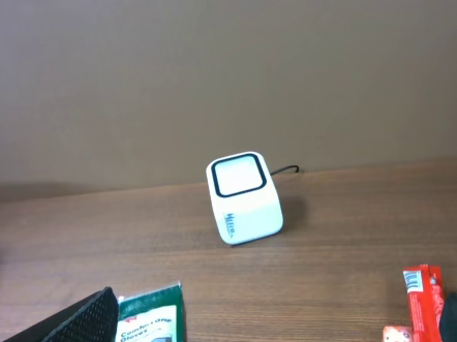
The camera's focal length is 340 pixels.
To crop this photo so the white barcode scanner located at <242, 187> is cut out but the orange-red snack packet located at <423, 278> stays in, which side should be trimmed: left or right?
Left
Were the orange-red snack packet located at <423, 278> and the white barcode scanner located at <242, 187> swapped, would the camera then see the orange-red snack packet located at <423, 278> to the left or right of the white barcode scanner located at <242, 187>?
Left
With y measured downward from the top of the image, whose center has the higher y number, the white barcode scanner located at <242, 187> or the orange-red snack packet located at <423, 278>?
The orange-red snack packet
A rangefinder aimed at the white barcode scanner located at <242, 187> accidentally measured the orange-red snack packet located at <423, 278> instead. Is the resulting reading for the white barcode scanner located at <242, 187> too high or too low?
Too low
